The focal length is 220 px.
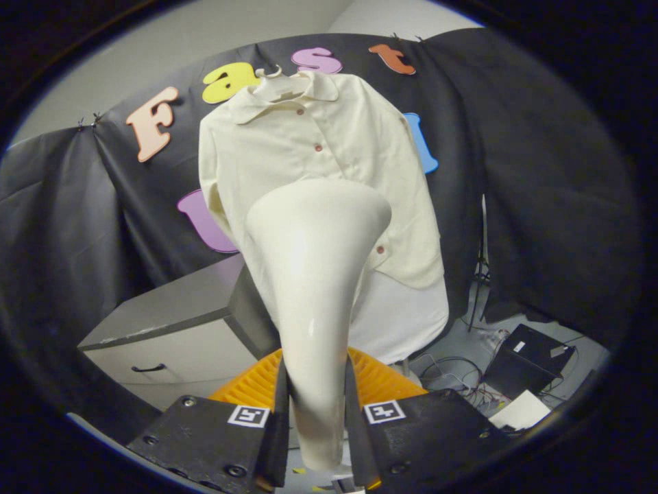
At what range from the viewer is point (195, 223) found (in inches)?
27.09

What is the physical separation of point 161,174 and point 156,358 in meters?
0.684

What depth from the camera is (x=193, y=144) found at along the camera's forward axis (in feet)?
1.923

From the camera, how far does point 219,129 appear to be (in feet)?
1.105

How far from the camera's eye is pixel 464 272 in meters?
0.974

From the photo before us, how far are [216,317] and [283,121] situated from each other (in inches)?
15.50

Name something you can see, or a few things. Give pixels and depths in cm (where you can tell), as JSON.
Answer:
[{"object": "paler white hem", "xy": [401, 322], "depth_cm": 47.7}, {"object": "black box", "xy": [528, 357]}, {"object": "grey cabinet", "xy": [175, 329], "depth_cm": 25.1}, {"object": "white garment steamer", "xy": [312, 274], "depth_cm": 11.8}, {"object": "cream button-up shirt", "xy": [312, 151], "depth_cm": 37.2}, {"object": "hanger", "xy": [271, 72]}]

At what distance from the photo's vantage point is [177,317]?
0.269 m

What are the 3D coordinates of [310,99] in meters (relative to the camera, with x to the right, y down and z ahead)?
(-0.031, -0.331, 0.347)

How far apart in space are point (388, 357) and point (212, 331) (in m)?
0.443

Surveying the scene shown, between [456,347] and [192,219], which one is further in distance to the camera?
[456,347]

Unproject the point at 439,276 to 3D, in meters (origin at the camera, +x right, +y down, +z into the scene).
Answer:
(0.251, 0.074, 0.460)

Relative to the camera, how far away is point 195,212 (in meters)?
0.675

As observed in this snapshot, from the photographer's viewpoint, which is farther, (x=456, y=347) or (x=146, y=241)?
(x=456, y=347)

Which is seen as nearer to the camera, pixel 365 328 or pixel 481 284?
pixel 365 328

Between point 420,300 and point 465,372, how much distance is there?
0.995 m

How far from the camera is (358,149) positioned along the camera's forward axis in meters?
0.384

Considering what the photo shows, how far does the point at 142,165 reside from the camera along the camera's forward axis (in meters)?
0.550
